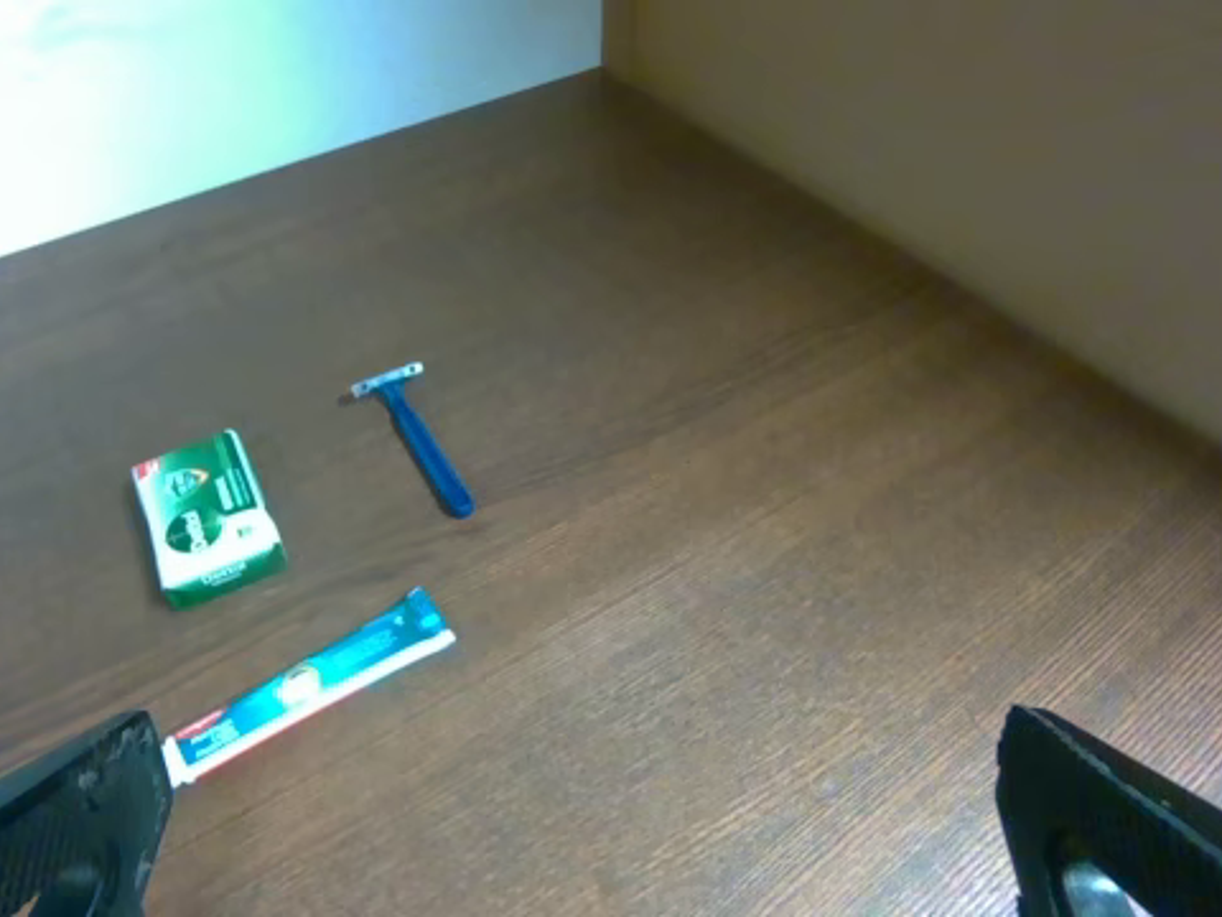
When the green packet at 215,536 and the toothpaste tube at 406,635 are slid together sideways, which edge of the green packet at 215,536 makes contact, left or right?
right
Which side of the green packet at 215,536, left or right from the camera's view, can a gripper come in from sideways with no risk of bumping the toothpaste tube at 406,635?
left
